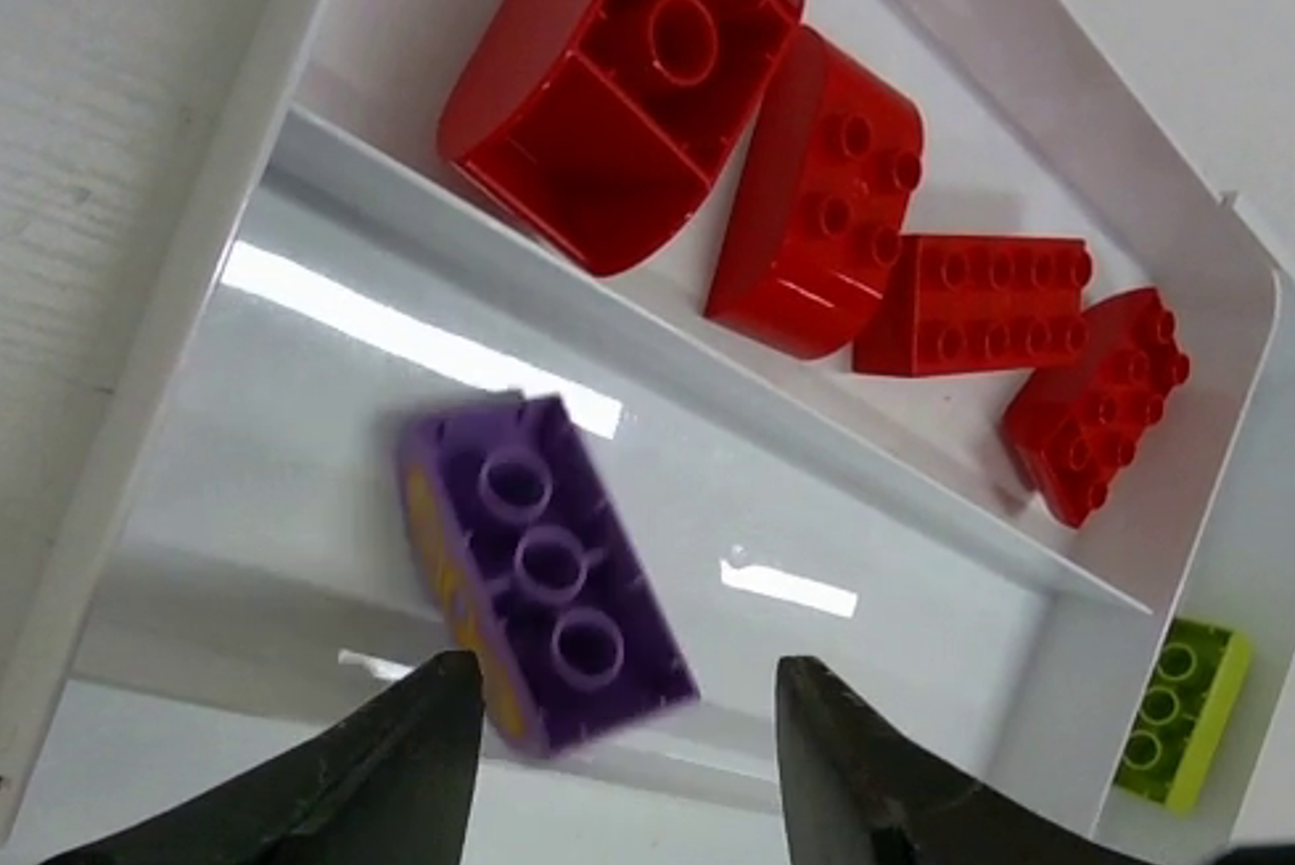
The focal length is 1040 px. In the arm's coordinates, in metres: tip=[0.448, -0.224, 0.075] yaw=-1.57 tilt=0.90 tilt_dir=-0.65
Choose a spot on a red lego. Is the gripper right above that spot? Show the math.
Red lego: at (614, 78)
Where the gripper would land: (516, 619)
Offset right in the image ~ 0.008 m
Offset up in the image ~ 0.084 m
Image right, in the arm's axes = (cos(yaw), sin(yaw)) = (cos(-1.57), sin(-1.57)) = (0.001, -1.000)
Image up, in the arm's axes = (-sin(yaw), cos(yaw)) = (1.000, 0.001)
Move = offset right * image right + offset up * image up = 0.008 * (0.001, -1.000) + 0.084 * (1.000, 0.001) = (0.084, -0.008) m
Target = tip + move = (0.448, -0.224) + (0.084, -0.008) = (0.532, -0.232) m
Length of the move = sqrt(0.084**2 + (-0.008)**2) = 0.084 m
Lined up (within 0.02 m)? 0.084 >= 0.02, so no
